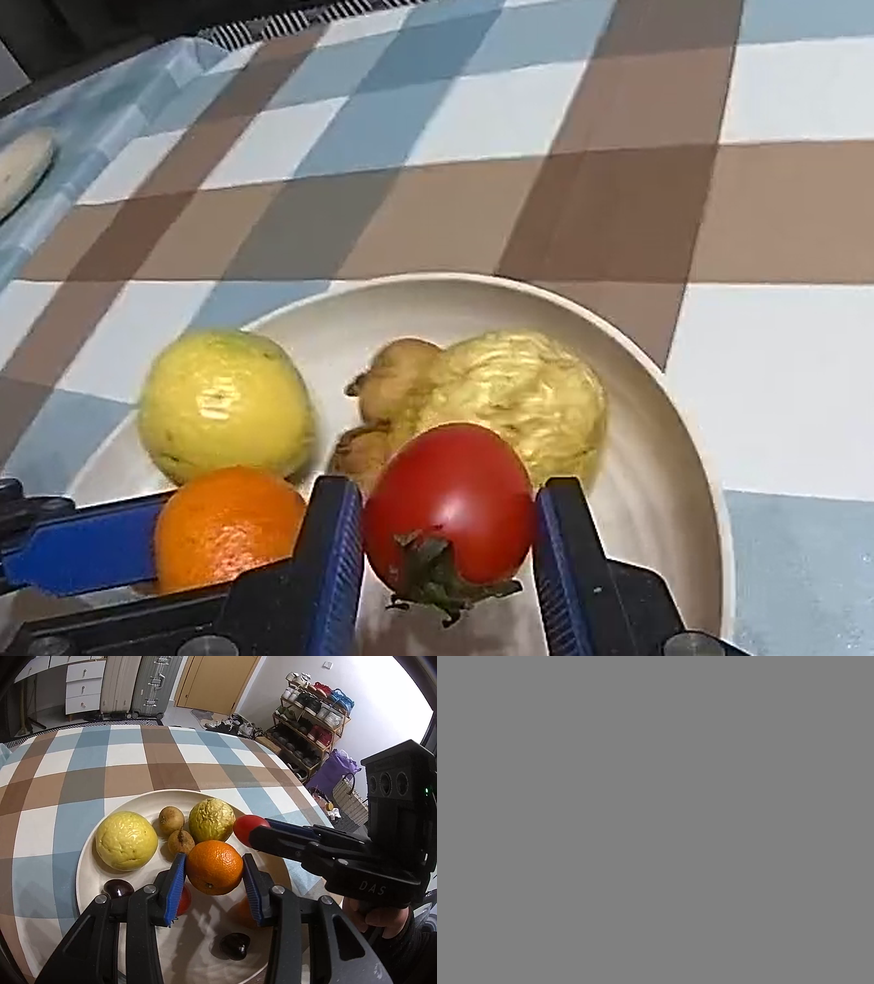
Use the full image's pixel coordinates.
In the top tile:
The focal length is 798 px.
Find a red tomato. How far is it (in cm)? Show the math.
Location: (449, 506)
Edges: (409, 441), (487, 597)
Size in the image = √((487 - 409)² + (597 - 441)²) = 174 px
True size ≈ 2.8 cm
Distance from the camera = focal length · true size / size in the image = 798 · 2.8 / 174 = 12.8 cm
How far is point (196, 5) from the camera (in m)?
2.140
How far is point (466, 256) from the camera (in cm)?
27.4
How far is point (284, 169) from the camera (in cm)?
37.7
